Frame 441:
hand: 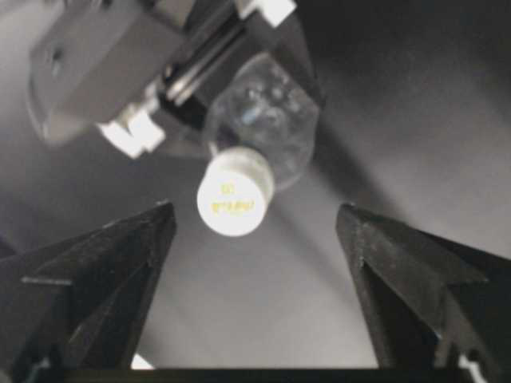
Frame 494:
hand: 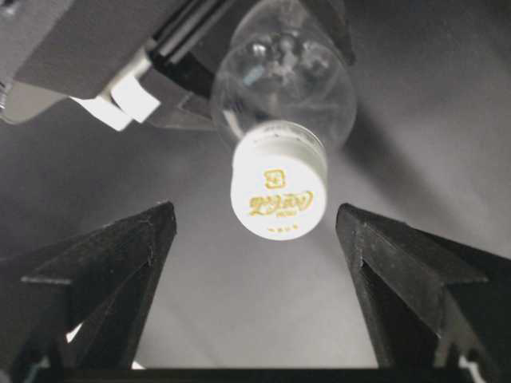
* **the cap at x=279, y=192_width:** 0.03 m
